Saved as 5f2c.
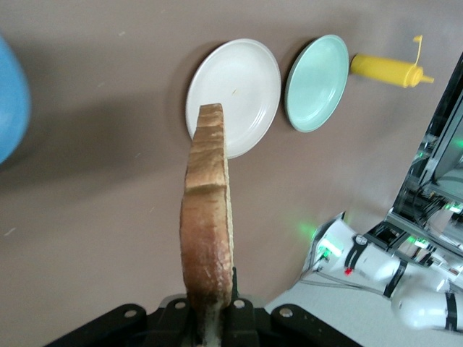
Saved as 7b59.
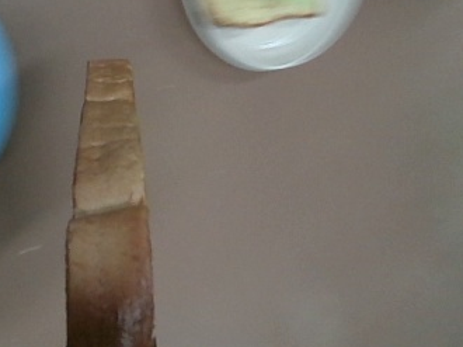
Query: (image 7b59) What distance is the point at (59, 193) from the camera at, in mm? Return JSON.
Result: {"answer_mm": 454}
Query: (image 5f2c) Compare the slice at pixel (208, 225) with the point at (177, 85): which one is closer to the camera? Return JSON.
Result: {"answer": "slice at pixel (208, 225)"}
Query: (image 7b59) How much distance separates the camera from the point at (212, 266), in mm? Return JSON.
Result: {"answer_mm": 586}
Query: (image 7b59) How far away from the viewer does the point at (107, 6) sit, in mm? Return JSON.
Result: {"answer_mm": 423}
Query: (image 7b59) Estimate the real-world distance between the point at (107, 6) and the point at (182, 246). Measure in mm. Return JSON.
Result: {"answer_mm": 250}
